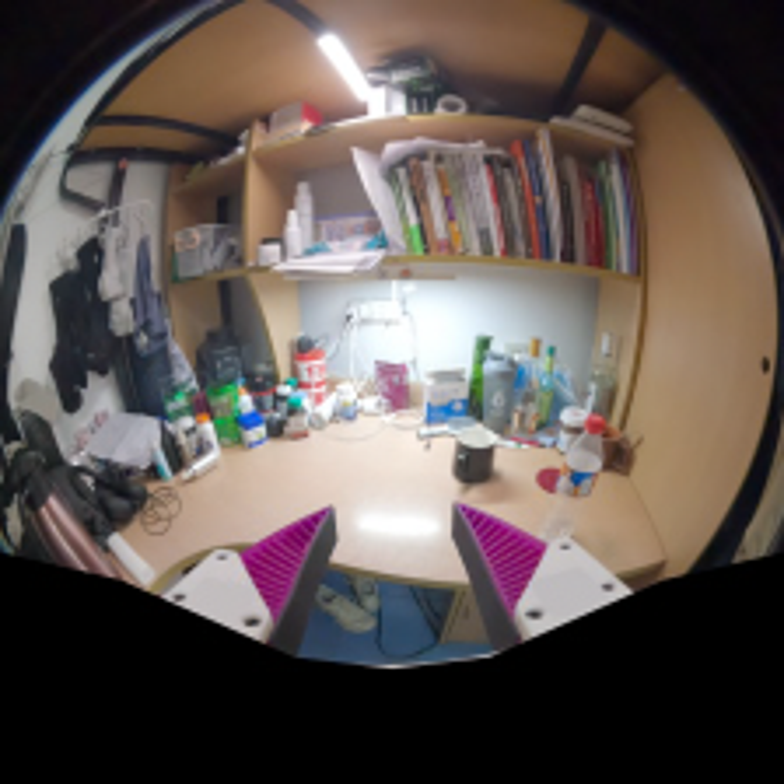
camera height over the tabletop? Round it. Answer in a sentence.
It's 0.43 metres up.
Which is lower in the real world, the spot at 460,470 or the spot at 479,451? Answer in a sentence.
It's the spot at 460,470.
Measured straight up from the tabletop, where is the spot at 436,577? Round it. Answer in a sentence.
Its height is 0.00 metres.
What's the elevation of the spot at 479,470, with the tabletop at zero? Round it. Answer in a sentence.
Its height is 0.03 metres.
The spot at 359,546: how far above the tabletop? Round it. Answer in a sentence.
It's 0.00 metres up.
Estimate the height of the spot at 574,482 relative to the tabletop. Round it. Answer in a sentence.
It's 0.16 metres up.
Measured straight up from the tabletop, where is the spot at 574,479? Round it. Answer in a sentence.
Its height is 0.17 metres.
